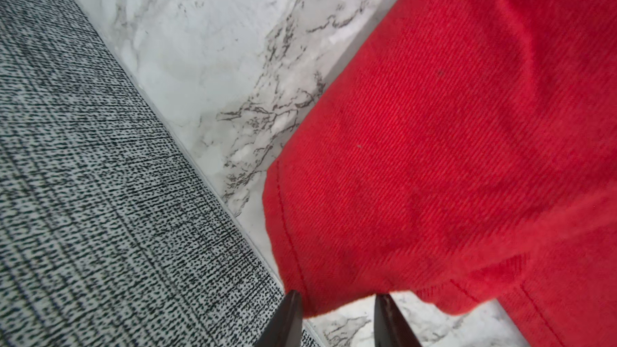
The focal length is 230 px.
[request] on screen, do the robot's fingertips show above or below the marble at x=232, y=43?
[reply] below
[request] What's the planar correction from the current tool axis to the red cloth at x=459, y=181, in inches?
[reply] 2.0 inches right / 1.6 inches up
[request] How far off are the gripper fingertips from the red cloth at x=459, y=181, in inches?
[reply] 2.7 inches
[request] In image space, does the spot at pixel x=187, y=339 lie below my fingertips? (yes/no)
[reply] yes
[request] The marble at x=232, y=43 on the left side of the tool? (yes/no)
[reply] yes
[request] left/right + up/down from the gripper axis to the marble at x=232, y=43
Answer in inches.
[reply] 2.4 inches left / 3.6 inches up
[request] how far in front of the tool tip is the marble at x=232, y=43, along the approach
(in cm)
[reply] 9.0 centimeters
